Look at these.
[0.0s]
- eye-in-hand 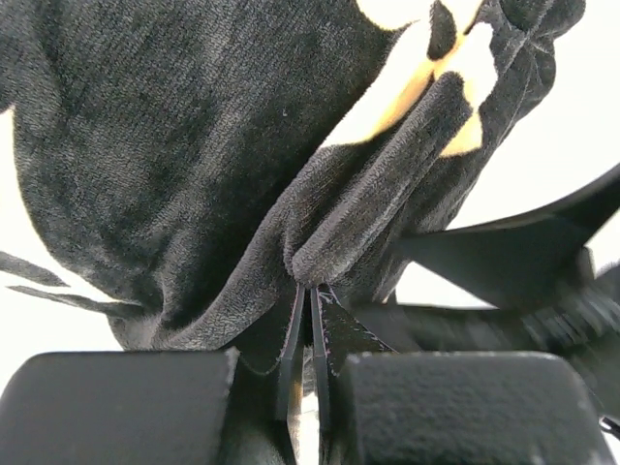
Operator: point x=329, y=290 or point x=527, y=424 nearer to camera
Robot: Point x=527, y=424.
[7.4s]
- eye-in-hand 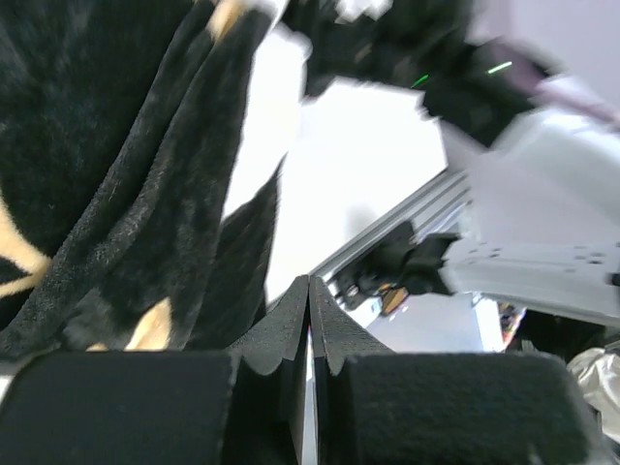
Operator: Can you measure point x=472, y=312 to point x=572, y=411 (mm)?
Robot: About 906 millimeters.
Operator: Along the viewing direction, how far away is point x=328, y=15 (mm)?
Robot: About 338 millimeters.
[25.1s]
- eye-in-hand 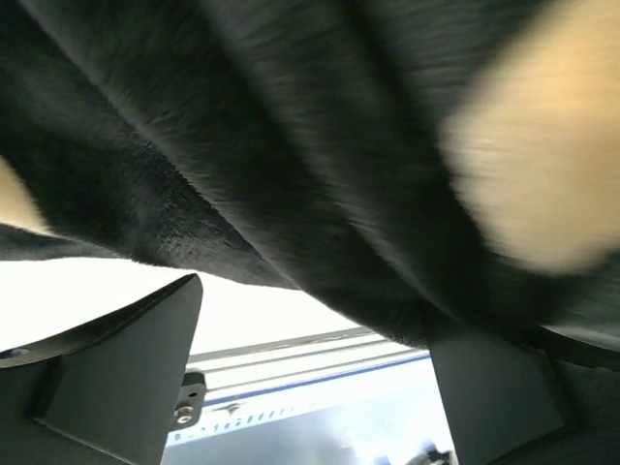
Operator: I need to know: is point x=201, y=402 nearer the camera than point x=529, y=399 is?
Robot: No.
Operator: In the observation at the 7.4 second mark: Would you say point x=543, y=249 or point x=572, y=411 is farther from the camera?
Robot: Point x=543, y=249.
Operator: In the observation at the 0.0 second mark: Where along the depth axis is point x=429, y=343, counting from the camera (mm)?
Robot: About 151 millimeters.
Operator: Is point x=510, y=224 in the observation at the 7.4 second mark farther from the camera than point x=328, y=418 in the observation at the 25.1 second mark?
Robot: Yes.
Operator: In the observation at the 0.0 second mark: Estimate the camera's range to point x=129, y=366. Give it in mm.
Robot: About 35 millimeters.
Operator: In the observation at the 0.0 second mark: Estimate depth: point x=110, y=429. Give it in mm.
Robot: About 32 millimeters.
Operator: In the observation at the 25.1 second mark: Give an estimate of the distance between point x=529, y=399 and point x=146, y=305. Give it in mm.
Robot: About 96 millimeters.
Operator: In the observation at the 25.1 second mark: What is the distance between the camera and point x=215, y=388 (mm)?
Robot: About 307 millimeters.
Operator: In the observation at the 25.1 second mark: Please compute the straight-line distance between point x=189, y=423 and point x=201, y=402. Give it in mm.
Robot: About 38 millimeters.
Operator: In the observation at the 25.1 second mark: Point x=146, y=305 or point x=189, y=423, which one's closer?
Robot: Point x=146, y=305.
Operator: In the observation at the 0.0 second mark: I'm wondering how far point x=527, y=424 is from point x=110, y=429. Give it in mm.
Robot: About 34 millimeters.
